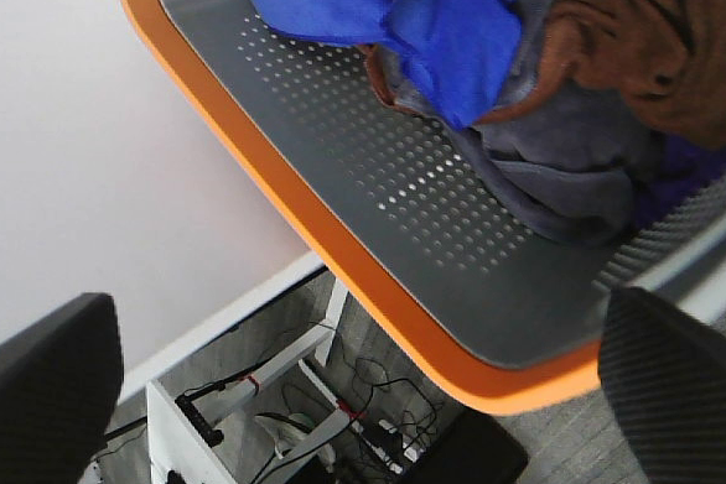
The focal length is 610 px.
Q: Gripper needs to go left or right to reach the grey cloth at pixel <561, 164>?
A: Right
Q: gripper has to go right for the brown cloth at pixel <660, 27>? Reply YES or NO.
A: YES
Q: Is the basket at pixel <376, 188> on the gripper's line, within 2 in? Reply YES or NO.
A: NO
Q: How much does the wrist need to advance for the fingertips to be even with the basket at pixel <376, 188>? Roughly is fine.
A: 11 in
